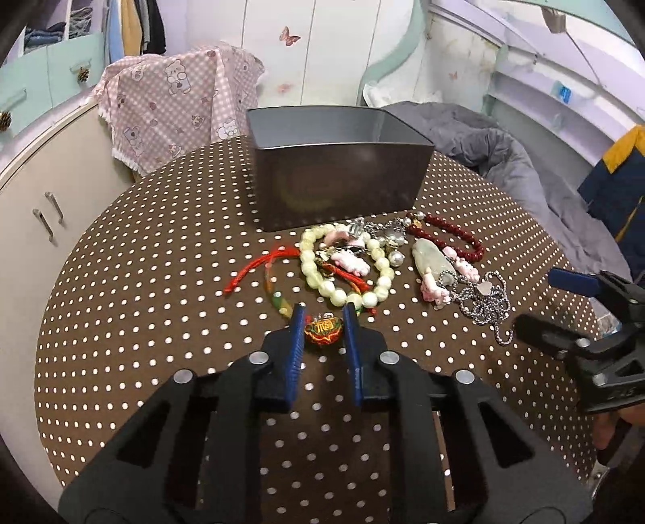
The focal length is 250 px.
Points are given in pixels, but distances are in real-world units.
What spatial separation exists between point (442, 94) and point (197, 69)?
166.8cm

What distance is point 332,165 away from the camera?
15.9 cm

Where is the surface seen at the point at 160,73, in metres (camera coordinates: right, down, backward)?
(-0.542, -0.585, -0.533)

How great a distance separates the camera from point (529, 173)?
64.1cm

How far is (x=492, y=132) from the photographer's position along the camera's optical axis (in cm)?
81.1

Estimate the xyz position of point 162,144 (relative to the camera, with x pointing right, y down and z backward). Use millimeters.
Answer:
(-589, -383, -711)

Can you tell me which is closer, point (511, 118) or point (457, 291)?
point (457, 291)

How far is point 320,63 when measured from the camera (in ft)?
3.96

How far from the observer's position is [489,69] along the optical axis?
127.2cm

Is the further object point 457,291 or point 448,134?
point 448,134

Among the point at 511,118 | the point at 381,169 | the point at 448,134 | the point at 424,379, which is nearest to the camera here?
the point at 424,379

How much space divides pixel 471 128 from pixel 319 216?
1.23m

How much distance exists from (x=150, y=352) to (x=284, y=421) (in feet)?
0.27

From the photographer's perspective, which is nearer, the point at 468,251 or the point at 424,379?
the point at 424,379

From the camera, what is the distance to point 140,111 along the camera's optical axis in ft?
1.96

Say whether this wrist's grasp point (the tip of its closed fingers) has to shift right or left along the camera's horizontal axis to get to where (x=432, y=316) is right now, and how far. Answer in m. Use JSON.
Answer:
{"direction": "right", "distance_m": 0.070}

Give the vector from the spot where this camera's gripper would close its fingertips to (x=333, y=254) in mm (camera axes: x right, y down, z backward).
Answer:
(7, -32, -31)

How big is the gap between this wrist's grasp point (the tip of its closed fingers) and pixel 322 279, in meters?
0.03

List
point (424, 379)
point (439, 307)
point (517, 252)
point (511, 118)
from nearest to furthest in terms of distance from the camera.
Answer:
point (424, 379)
point (439, 307)
point (517, 252)
point (511, 118)

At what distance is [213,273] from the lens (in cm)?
15.0

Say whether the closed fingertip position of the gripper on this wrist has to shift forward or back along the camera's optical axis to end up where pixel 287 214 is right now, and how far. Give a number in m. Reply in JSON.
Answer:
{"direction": "forward", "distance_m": 0.046}

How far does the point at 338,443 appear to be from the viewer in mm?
90

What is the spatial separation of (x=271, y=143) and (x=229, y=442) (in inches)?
9.16

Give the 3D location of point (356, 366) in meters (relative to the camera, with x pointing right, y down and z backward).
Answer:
(0.011, 0.038, -0.075)

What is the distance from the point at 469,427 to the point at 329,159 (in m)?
0.16

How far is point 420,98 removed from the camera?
1456 mm

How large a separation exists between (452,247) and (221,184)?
21.4 cm
